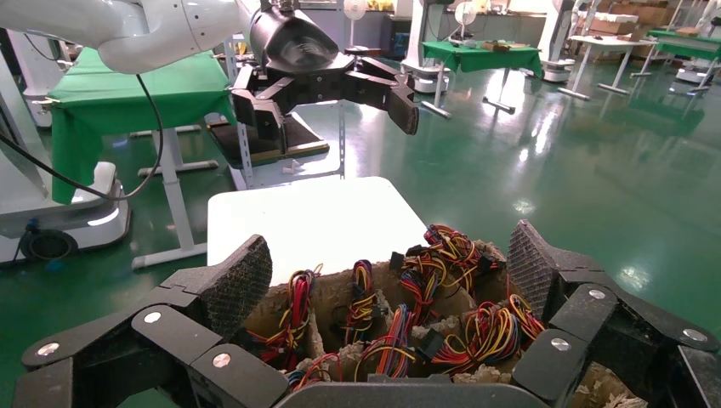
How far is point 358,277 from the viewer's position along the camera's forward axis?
0.48 m

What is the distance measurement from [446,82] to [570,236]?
250.3cm

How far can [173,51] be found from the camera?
0.53 meters

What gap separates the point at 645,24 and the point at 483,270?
6.95 meters

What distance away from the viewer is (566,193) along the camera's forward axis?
2.40 m

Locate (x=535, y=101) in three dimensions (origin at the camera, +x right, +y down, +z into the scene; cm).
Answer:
(185.6, -115.2, 397.9)

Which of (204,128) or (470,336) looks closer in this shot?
(470,336)

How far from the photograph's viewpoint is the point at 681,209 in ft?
7.39

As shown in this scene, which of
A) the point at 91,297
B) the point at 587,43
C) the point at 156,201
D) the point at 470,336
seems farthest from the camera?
the point at 587,43

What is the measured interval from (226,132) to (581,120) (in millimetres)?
3198

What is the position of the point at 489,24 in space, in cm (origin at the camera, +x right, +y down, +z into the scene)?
(165.7, -241.9, 483.8)

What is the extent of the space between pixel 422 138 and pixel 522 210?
3.882 ft

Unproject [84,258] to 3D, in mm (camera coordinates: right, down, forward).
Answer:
(-1367, 248, 1803)

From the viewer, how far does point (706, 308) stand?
1.61 metres

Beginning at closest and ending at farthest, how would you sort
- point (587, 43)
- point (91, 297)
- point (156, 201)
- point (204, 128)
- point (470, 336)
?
point (470, 336)
point (91, 297)
point (156, 201)
point (204, 128)
point (587, 43)

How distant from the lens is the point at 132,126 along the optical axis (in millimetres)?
1415

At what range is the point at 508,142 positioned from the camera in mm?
3064

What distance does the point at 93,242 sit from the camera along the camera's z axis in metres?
1.80

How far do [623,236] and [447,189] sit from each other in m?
1.02

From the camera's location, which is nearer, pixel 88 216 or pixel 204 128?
pixel 88 216

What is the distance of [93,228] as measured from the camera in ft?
5.83

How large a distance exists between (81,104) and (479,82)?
4211 millimetres

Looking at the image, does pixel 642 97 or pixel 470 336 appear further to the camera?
pixel 642 97
